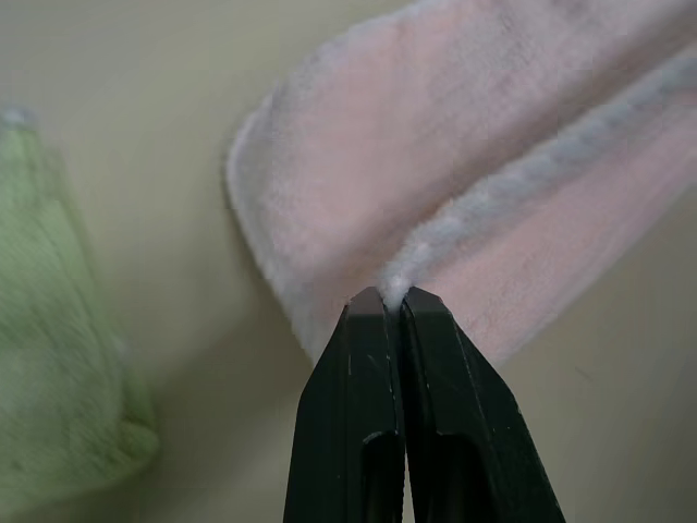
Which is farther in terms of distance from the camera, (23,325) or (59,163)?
(59,163)

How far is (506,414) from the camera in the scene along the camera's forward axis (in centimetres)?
6.2

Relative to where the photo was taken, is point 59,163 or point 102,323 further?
point 59,163

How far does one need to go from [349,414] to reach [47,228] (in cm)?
16.2

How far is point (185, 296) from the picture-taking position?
0.18 meters

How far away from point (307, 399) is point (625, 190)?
16.2cm

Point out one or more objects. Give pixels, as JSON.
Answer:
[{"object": "hem", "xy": [479, 202]}]

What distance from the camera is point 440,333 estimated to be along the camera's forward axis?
7.3 cm

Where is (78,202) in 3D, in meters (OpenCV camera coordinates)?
(-0.130, -0.030, 0.206)

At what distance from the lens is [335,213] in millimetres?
165

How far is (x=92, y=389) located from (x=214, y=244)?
72 mm

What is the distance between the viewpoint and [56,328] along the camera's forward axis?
0.486 ft

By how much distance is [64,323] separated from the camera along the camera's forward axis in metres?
0.15

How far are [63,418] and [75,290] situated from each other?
0.04m

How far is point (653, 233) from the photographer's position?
0.544 ft

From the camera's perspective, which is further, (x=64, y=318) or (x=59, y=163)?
(x=59, y=163)

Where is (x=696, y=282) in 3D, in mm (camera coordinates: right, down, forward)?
(132, 7, 160)

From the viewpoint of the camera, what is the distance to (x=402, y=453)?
0.06 metres
